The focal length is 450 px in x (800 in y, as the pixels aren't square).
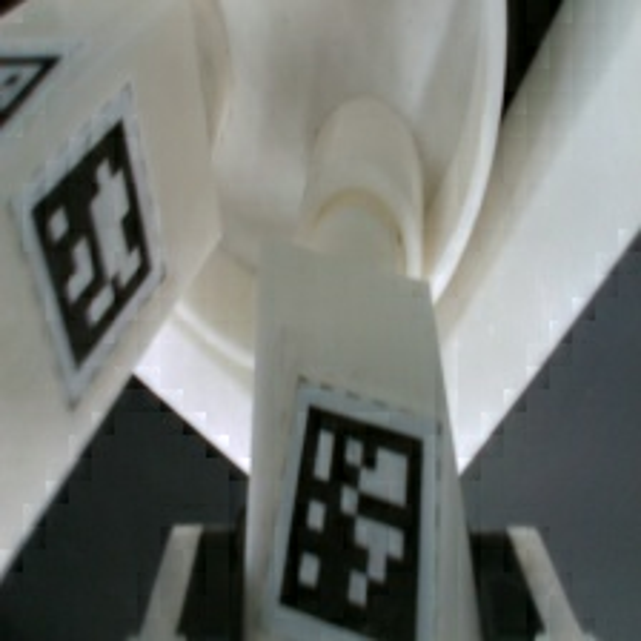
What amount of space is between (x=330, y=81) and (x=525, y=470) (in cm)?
10.8

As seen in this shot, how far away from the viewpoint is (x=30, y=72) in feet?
0.26

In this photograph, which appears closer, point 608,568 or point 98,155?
point 98,155

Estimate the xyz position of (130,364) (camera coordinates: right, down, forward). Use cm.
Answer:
(-4.1, 0.6, 9.5)

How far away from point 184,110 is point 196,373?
5.3cm

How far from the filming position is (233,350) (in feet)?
0.43

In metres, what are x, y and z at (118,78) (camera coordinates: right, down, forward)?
(-0.038, -0.024, 0.083)

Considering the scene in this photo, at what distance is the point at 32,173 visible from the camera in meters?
0.07

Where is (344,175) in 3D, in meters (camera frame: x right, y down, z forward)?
(0.004, -0.017, 0.096)

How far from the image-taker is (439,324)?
0.12 metres

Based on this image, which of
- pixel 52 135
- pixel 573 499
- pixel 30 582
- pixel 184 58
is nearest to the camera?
pixel 52 135

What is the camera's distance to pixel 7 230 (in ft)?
0.22

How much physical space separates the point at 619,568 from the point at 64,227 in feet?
0.64

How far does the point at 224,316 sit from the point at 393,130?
2.27 inches

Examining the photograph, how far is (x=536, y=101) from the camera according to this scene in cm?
9.9

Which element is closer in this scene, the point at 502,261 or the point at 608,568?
the point at 502,261

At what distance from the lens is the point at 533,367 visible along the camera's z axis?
11.1 centimetres

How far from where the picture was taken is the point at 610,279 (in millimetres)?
132

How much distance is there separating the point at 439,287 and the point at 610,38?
45mm

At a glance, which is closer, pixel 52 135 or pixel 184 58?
pixel 52 135

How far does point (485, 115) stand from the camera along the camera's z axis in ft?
0.31

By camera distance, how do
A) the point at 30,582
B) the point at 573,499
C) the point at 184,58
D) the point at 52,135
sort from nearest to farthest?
the point at 52,135 → the point at 184,58 → the point at 573,499 → the point at 30,582
